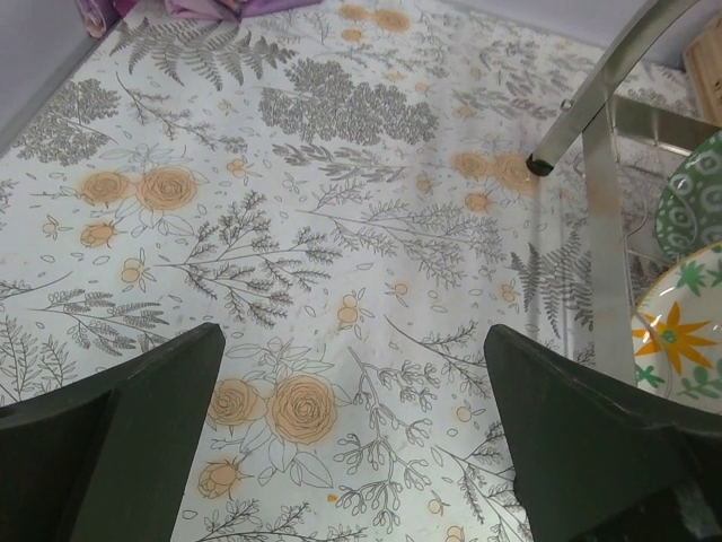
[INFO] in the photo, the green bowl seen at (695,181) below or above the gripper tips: above
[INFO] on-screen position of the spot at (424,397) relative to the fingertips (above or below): below
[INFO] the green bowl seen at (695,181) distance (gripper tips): 31.1 cm
